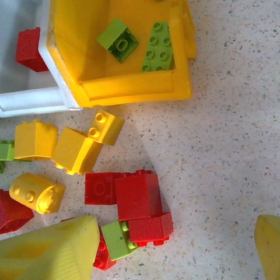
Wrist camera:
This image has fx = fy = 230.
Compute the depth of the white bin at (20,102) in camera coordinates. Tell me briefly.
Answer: Approximately 0.253 metres.
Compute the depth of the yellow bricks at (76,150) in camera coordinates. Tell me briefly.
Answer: Approximately 0.231 metres.
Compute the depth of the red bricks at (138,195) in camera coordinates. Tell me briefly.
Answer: Approximately 0.204 metres.
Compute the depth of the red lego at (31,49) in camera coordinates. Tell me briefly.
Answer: Approximately 0.267 metres.
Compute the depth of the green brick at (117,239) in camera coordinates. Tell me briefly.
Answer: Approximately 0.203 metres.
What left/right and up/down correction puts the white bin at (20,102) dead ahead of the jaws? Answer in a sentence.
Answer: 0.173 metres left and 0.000 metres up should do it.
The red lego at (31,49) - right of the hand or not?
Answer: No
